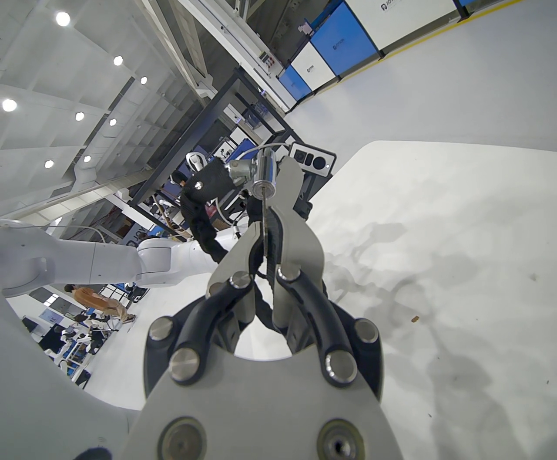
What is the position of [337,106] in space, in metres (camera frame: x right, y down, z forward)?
(1.153, -2.080, 3.643)

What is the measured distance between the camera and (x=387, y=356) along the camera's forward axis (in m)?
0.26

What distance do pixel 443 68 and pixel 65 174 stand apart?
7.57 m

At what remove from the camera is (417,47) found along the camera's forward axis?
264.7 centimetres

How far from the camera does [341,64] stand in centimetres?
403.3

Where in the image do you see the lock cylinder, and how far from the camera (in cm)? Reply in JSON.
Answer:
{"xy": [263, 171], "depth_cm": 15.5}

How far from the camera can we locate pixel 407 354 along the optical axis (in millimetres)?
248

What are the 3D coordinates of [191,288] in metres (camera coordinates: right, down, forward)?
(-1.258, 1.013, 3.173)

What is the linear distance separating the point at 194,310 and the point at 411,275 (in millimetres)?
336

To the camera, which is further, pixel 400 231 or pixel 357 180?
pixel 357 180

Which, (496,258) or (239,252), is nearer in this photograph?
(239,252)

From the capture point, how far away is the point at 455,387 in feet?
0.64

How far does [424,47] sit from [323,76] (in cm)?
241.0

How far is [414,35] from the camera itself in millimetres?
2802

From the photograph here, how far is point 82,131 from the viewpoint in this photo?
173.90 inches

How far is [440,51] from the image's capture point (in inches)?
82.94

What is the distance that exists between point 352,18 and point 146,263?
4711 mm

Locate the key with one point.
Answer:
[264,212]

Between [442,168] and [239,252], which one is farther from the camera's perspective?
[442,168]
